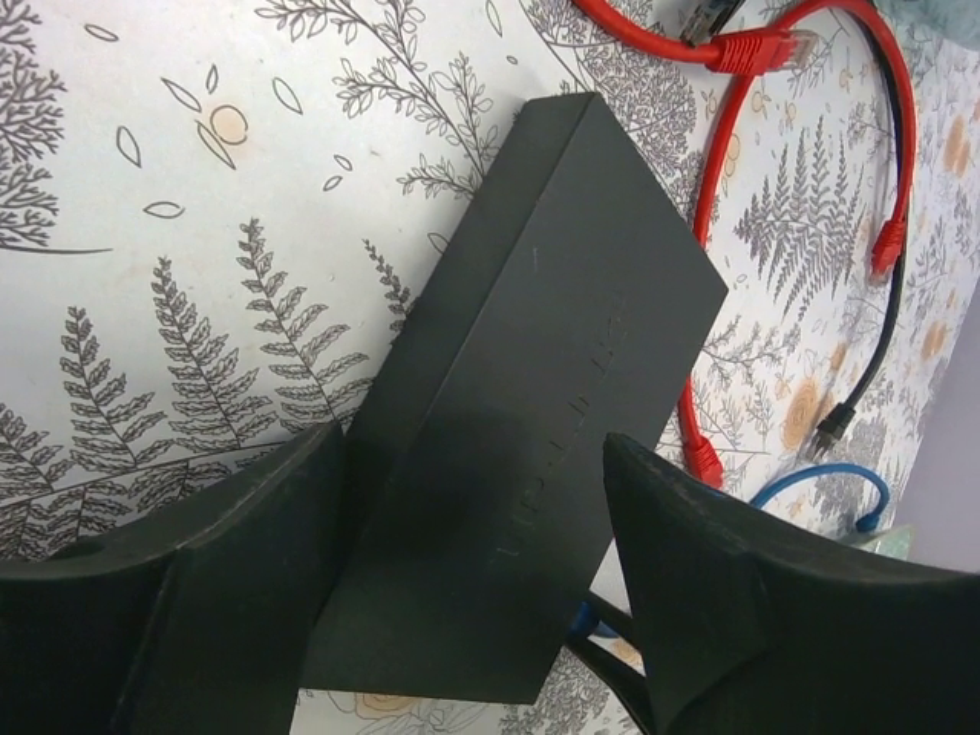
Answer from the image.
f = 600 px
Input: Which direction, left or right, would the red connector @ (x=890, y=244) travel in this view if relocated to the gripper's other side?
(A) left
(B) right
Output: (A) left
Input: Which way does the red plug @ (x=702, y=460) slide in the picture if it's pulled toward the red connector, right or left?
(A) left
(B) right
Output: (B) right
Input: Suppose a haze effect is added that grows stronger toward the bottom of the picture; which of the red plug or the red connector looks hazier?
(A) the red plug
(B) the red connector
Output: (A) the red plug
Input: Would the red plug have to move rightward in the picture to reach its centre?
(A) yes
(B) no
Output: (B) no
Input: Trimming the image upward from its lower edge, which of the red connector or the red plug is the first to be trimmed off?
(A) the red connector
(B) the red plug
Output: (B) the red plug
